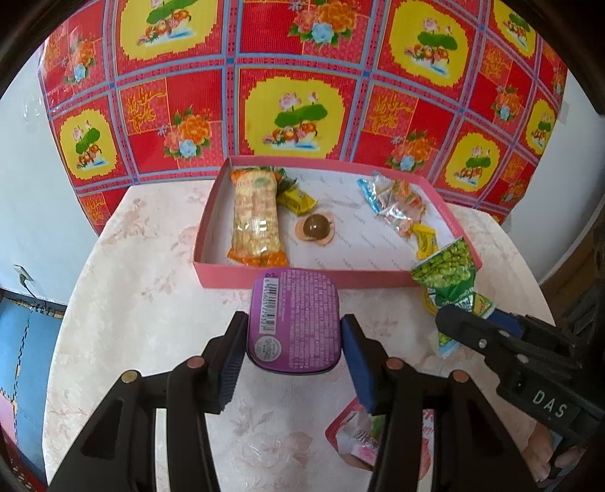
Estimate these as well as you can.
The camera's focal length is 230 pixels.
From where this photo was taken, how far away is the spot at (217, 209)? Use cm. 22.4 centimeters.
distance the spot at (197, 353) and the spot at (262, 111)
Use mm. 247 millimeters.
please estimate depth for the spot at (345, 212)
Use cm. 25.7 centimeters.
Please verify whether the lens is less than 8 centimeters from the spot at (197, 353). No.
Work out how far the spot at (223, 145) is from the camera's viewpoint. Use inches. 9.8 inches.
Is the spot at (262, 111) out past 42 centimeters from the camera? No.
